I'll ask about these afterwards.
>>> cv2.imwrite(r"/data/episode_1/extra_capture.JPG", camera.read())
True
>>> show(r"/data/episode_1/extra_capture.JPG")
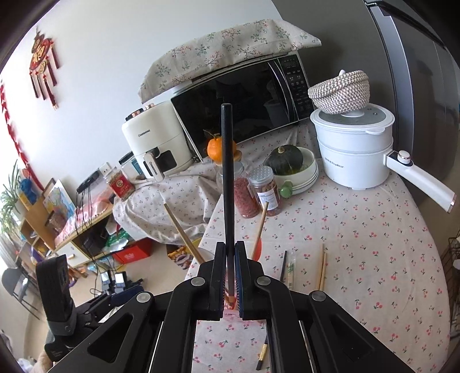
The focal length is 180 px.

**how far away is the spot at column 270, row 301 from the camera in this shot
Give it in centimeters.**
Estimated at 6.4 cm.

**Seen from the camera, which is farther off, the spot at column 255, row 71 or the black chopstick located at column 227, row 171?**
The spot at column 255, row 71 lies farther out.

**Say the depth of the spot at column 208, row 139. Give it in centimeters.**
Roughly 56.0 cm from the viewpoint.

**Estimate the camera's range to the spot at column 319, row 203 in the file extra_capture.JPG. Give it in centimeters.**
Close to 41.1 cm.

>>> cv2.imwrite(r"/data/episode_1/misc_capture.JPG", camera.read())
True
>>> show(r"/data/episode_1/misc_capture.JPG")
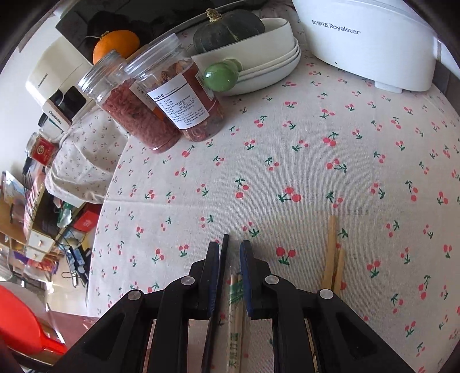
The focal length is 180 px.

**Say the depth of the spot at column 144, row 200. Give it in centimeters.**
19.1 cm.

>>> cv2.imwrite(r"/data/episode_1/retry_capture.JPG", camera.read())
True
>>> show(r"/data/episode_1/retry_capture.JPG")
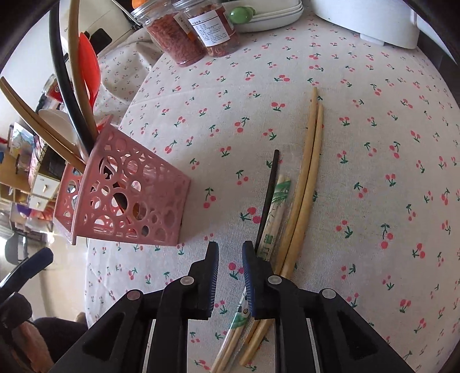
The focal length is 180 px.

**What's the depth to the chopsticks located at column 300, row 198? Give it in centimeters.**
The depth is 12.2 cm.

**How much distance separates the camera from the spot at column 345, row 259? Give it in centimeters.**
The camera is 10.1 cm from the spot at column 345, row 259.

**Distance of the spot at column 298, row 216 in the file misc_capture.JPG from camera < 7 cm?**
no

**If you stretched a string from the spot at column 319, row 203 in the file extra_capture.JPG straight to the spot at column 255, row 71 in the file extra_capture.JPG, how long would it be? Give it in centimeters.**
Looks like 43.3 cm.

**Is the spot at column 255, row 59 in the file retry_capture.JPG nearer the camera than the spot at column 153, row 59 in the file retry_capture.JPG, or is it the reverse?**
Going with the spot at column 255, row 59 in the file retry_capture.JPG.

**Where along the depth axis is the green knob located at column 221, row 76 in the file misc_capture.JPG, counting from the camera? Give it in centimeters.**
Roughly 12.4 cm from the viewpoint.

